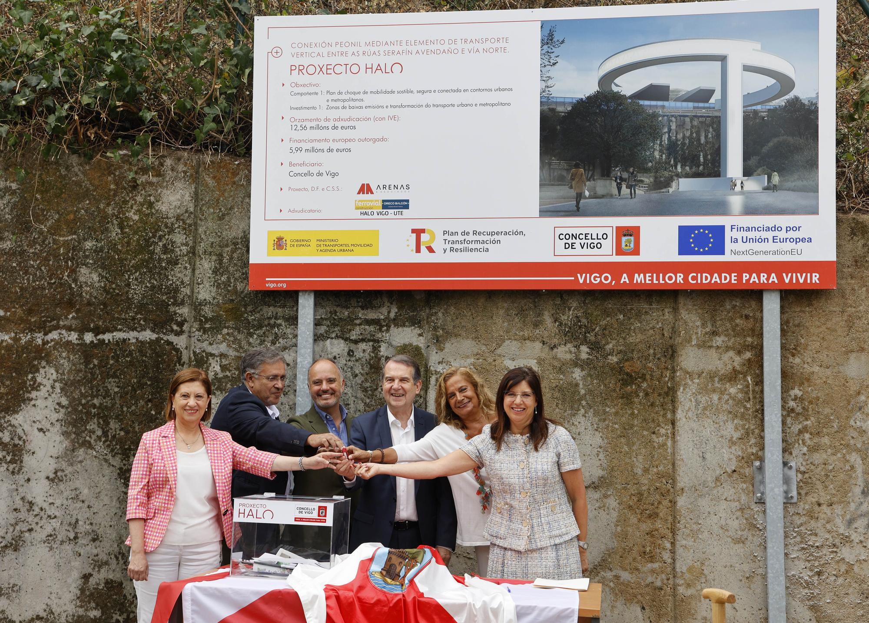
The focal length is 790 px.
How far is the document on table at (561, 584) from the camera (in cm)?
314.3
